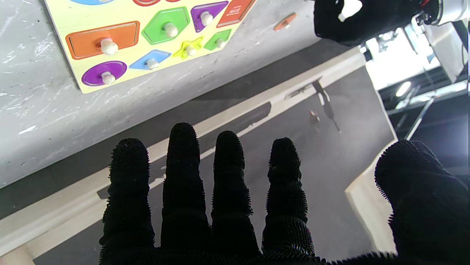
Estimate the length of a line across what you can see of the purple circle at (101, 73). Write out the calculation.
Physical size ≈ 4.8 cm
Edge pixels: (82, 81), (125, 64)
Apparent size = √((125 - 82)² + (81 - 64)²) = 46 px
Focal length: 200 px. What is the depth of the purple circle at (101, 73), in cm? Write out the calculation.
Depth = focal length × physical size / apparent size = 200 × 4.8 / 46 = 20.9 cm
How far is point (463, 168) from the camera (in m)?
3.171
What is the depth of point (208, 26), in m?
0.255
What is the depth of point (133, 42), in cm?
20.1
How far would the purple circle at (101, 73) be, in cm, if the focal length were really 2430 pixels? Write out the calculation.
Depth = focal length × physical size / apparent size = 2430 × 4.8 / 46 = 253.6 cm
